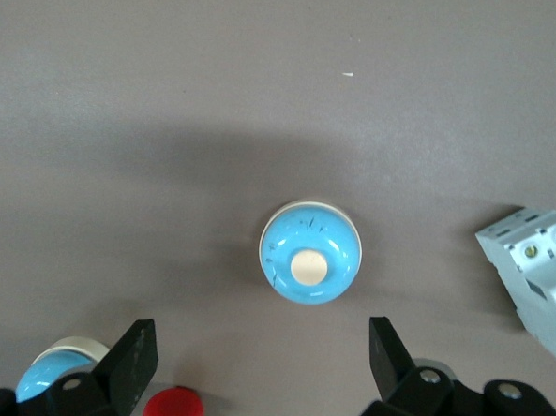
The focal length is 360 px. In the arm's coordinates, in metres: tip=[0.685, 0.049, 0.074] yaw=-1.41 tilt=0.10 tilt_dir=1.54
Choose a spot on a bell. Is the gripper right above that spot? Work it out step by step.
Bell: pixel (309, 265)
Where the gripper would land: (274, 288)
Gap right in the image ≈ 0.021 m
Gap up in the image ≈ 0.017 m
Image right, in the arm's axes = (cos(yaw), sin(yaw)) = (cos(-1.41), sin(-1.41)) = (0.160, -0.987)
Image up, in the arm's axes = (-sin(yaw), cos(yaw)) = (0.987, 0.160)
Move = gap right × image right + gap up × image up = 0.021 × (0.160, -0.987) + 0.017 × (0.987, 0.160) = (0.020, -0.018) m
Target = tip + move = (0.685, 0.049) + (0.020, -0.018) = (0.705, 0.031) m
Length of the move = √(0.020² + (-0.018)²) = 0.027 m
Lined up (within 0.02 m)? 0.027 ≥ 0.02, so no
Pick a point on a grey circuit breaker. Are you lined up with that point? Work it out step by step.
Grey circuit breaker: pixel (543, 279)
Where the gripper would land: (274, 288)
Gap right in the image ≈ 0.134 m
Gap up in the image ≈ 0.015 m
Image right, in the arm's axes = (cos(yaw), sin(yaw)) = (cos(-1.41), sin(-1.41)) = (0.160, -0.987)
Image up, in the arm's axes = (-sin(yaw), cos(yaw)) = (0.987, 0.160)
Move = gap right × image right + gap up × image up = 0.134 × (0.160, -0.987) + 0.015 × (0.987, 0.160) = (0.036, -0.130) m
Target = tip + move = (0.685, 0.049) + (0.036, -0.130) = (0.721, -0.081) m
Length of the move = √(0.036² + (-0.130)²) = 0.135 m
Lined up (within 0.02 m)? 0.135 ≥ 0.02, so no
